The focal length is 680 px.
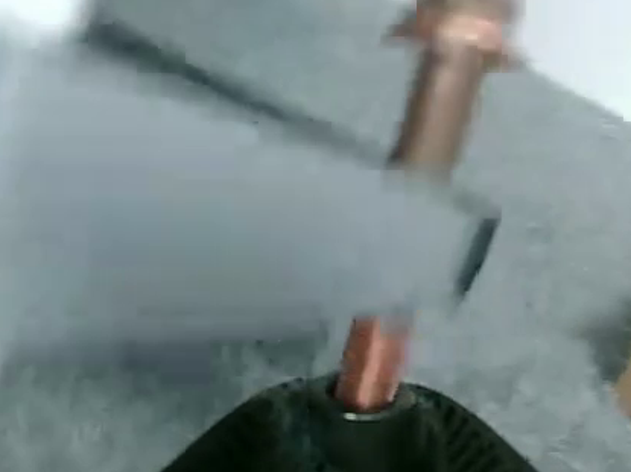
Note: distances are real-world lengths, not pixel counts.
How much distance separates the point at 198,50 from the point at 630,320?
1.252 feet

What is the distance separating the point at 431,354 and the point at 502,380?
32 millimetres

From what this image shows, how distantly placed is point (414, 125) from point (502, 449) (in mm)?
54

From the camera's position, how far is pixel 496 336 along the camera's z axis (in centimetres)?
30.1

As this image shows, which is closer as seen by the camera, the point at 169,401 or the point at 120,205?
the point at 120,205

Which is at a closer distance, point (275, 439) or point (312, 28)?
point (275, 439)

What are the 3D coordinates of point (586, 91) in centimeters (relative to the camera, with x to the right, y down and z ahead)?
(20.7, -11.1, 51.3)

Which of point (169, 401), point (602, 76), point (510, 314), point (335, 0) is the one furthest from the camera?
point (335, 0)

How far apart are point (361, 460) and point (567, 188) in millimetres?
347

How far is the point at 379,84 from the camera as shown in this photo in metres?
0.528

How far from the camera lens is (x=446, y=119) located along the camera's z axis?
0.108 metres

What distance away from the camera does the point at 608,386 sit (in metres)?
0.279

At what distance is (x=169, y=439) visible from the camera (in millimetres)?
251

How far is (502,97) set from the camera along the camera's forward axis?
1.723 ft

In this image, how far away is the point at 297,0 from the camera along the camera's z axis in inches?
26.53

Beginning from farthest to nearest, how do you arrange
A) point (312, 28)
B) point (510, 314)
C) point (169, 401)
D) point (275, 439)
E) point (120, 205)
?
point (312, 28) > point (510, 314) > point (169, 401) > point (275, 439) > point (120, 205)

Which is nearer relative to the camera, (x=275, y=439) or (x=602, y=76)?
(x=275, y=439)

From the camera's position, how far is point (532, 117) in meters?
0.500

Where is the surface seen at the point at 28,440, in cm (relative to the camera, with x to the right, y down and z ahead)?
(-9.9, 7.1, 24.9)

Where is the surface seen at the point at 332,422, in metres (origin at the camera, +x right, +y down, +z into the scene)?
(0.003, 0.030, 0.110)

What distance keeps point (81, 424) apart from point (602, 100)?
42.6 cm

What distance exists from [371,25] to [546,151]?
25.0 centimetres

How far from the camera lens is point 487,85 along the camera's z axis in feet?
1.781
